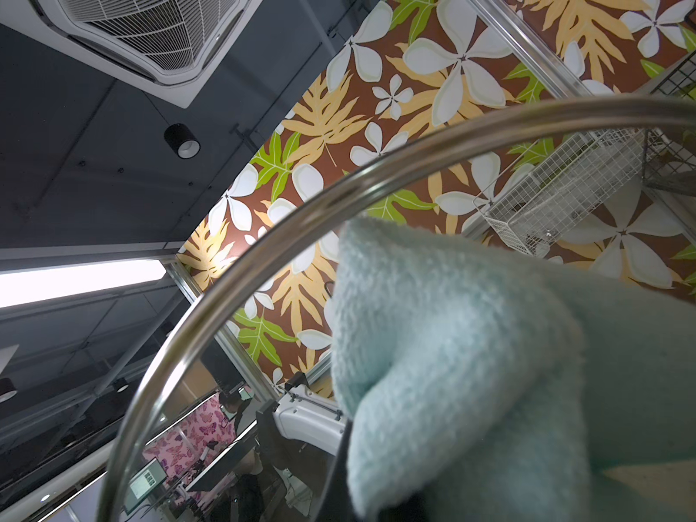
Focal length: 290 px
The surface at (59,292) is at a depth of 641 millimetres.
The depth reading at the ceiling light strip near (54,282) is 639 millimetres.
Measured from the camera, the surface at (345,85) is 759 millimetres away.
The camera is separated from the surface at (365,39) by 737 millimetres.
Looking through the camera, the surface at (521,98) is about 648 millimetres away.
